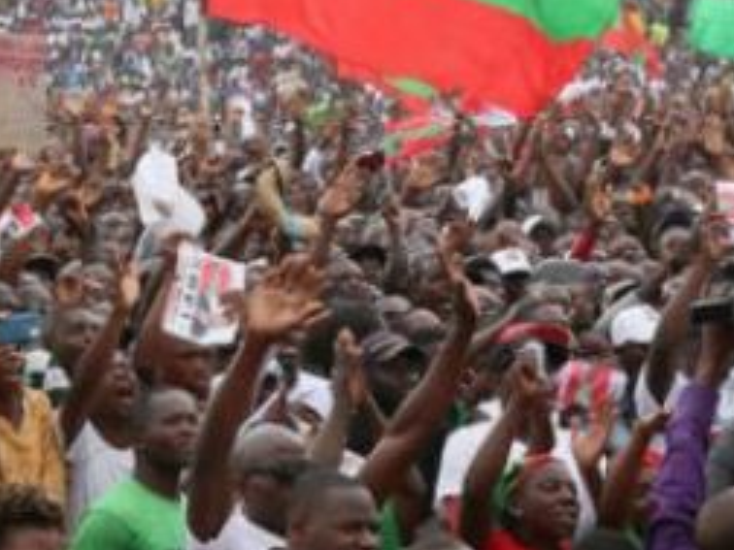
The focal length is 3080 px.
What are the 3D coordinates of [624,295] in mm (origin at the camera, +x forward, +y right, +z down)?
(10110, 836, 66)

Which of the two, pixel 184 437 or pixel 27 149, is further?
pixel 27 149

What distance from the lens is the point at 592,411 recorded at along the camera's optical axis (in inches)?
288

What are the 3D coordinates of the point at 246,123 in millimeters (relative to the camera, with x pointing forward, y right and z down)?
(20472, -803, -1008)

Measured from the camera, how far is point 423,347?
834 cm

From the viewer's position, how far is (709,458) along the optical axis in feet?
22.1

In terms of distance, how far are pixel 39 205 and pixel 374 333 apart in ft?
10.1

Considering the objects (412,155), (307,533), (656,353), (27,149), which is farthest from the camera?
(412,155)

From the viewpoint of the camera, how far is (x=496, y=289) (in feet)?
34.4

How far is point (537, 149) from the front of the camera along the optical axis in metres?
14.8

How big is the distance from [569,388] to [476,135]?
32.1 feet

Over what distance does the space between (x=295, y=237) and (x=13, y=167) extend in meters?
1.02

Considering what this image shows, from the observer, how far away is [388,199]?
1238 centimetres

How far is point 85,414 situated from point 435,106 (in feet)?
32.1

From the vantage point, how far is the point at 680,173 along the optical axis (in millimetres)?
15581

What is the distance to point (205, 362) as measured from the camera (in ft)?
24.7

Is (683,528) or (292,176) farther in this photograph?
(292,176)

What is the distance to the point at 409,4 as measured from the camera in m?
12.8

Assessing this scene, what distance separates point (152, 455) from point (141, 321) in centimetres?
227

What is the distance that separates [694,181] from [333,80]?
19.1 metres

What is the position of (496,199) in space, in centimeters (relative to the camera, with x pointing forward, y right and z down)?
(1415, 59, -35)

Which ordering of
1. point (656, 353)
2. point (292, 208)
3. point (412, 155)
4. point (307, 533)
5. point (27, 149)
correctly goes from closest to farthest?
point (307, 533) → point (656, 353) → point (27, 149) → point (292, 208) → point (412, 155)

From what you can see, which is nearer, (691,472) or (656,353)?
(691,472)
